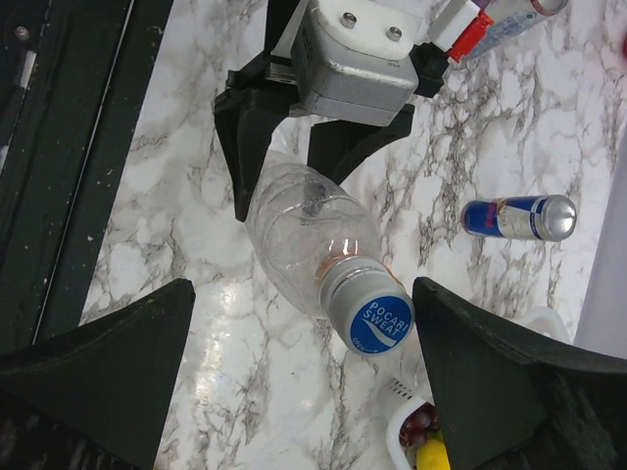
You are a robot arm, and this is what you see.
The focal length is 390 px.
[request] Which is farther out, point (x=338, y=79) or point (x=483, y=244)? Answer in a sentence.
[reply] Between point (x=338, y=79) and point (x=483, y=244), the more distant from the lens is point (x=483, y=244).
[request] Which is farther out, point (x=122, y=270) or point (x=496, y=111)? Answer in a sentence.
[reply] Between point (x=122, y=270) and point (x=496, y=111), the more distant from the lens is point (x=496, y=111).
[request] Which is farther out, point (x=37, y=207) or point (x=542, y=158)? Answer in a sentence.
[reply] Between point (x=37, y=207) and point (x=542, y=158), the more distant from the lens is point (x=542, y=158).
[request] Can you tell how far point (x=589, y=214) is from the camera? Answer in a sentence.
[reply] Measured from the camera, point (x=589, y=214) is 61.9 centimetres away.
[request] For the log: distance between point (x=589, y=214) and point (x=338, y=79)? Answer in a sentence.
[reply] The actual distance between point (x=589, y=214) and point (x=338, y=79) is close to 65.3 centimetres.
